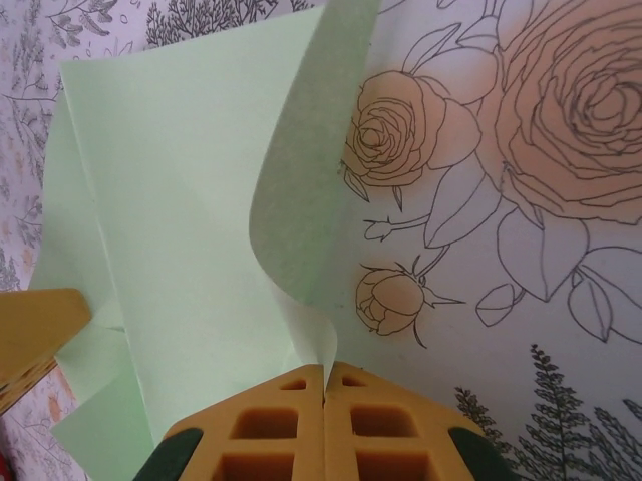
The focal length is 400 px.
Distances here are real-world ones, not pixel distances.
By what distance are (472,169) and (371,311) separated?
0.042 meters

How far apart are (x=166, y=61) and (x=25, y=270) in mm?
233

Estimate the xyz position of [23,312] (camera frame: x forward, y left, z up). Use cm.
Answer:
(14.3, 10.9, -2.7)

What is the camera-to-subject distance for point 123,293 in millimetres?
141

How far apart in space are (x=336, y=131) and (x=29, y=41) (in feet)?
0.727

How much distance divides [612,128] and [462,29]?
0.033 m

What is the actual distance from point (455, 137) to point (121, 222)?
0.112 m

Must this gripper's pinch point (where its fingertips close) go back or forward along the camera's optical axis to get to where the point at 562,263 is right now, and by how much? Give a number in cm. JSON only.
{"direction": "back", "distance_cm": 2.2}

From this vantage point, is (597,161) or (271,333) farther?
(271,333)

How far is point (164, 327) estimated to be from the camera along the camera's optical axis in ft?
0.439

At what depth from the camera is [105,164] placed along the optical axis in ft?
0.444

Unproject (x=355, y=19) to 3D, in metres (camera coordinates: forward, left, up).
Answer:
(0.089, -0.008, 0.050)

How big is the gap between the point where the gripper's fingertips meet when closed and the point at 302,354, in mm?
15

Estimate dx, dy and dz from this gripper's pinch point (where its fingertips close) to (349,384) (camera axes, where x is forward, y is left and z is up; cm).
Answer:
(-1.1, -0.5, 0.4)

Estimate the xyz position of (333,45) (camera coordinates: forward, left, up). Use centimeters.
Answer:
(8.9, -0.3, 4.4)

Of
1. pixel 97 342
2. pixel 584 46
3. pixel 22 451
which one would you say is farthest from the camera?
pixel 22 451

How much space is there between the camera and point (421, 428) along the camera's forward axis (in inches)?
2.53

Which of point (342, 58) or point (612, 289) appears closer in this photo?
point (612, 289)

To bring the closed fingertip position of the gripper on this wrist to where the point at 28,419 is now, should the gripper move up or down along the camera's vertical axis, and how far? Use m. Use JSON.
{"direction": "down", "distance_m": 0.111}

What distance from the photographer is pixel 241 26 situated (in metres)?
0.108

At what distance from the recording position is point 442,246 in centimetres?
8.5

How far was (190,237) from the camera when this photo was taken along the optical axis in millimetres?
123

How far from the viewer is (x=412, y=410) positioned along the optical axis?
7.0cm

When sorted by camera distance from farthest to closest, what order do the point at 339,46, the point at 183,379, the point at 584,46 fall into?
the point at 183,379 > the point at 339,46 > the point at 584,46

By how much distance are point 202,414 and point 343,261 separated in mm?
49

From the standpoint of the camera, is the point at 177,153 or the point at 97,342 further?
the point at 97,342

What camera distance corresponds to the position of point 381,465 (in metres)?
0.060
